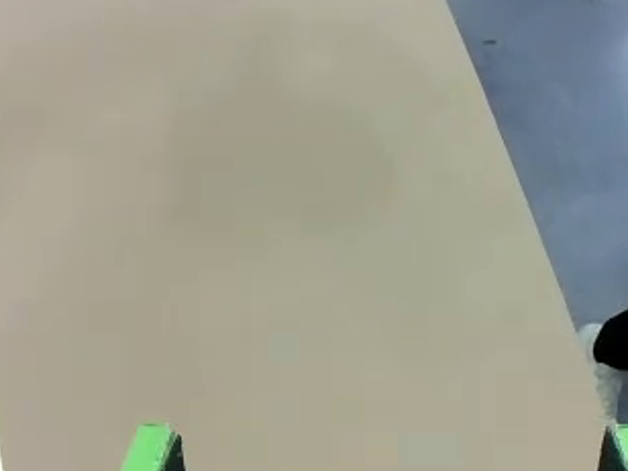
Prompt: Is the point at (54, 92) nearer to the camera than the point at (543, 76), or the other way round?
Response: point at (54, 92)

Prompt: What's the camera depth reading for the point at (19, 178), in inches?
Response: 28.3

Prompt: Determine the distance from the point at (19, 178) to the point at (54, 92). Give it in inches.
Response: 4.3

Prompt: Estimate the camera's range to the point at (363, 404). Give it in inches.
Response: 27.2

Prompt: Which has the larger depth value, the point at (594, 465) or the point at (498, 9)?
Response: point at (498, 9)

